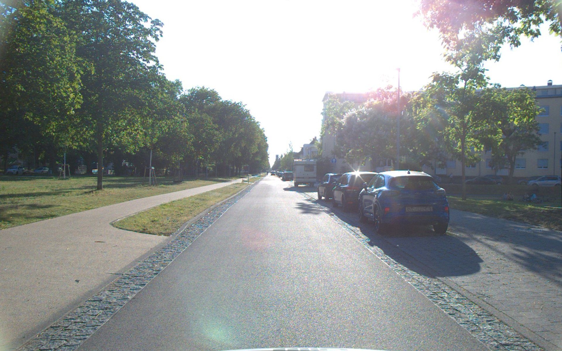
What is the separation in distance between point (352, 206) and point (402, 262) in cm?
977

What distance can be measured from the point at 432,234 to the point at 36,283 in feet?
28.9

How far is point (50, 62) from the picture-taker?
1183 cm

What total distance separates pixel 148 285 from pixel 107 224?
6158 mm

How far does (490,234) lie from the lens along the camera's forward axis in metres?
11.2

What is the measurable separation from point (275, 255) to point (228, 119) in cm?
7074

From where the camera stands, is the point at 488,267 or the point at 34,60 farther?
the point at 34,60

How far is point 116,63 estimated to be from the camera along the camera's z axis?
21.4 meters

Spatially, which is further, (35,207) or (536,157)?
(536,157)

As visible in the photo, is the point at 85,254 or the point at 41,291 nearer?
the point at 41,291

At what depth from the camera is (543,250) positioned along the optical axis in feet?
29.7

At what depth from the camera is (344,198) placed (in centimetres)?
1849

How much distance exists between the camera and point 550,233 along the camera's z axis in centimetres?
1114

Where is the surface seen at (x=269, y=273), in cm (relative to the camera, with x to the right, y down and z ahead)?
(-25, 147, 717)

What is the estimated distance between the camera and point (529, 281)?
6.72 meters

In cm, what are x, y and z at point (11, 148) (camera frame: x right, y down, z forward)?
(-3053, -253, 5263)

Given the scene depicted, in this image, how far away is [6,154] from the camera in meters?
51.2

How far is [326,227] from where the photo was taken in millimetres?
13055

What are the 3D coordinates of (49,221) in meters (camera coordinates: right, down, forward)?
(-6.05, 1.19, 12.09)

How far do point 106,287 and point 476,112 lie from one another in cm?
1774

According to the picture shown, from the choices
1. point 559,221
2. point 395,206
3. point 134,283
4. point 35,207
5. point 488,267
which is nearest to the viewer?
point 134,283

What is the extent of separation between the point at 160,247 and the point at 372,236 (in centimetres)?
507

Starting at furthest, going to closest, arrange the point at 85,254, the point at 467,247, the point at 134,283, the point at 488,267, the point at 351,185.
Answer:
1. the point at 351,185
2. the point at 467,247
3. the point at 85,254
4. the point at 488,267
5. the point at 134,283
